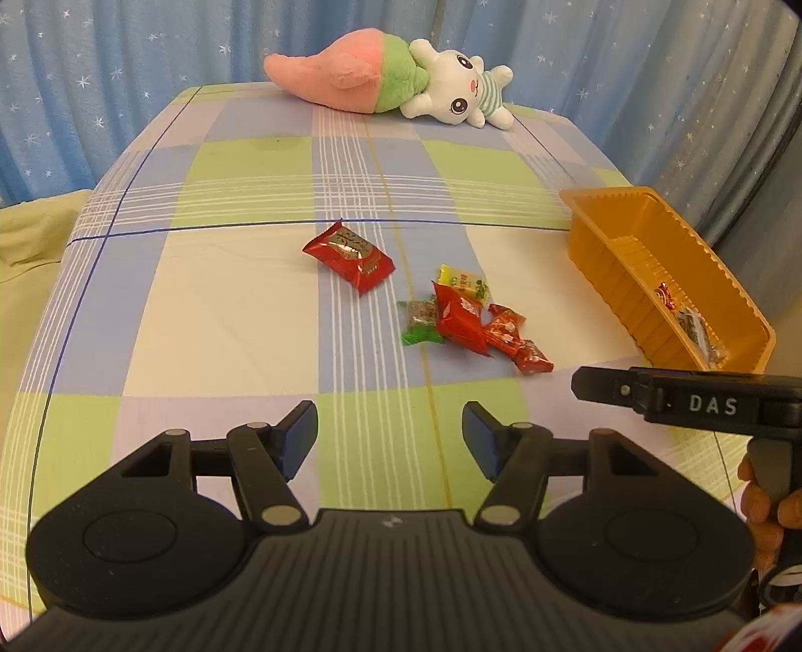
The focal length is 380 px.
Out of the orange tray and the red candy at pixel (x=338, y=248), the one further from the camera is the orange tray.
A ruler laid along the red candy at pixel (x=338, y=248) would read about 61 millimetres.
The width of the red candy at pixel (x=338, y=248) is 34 millimetres.
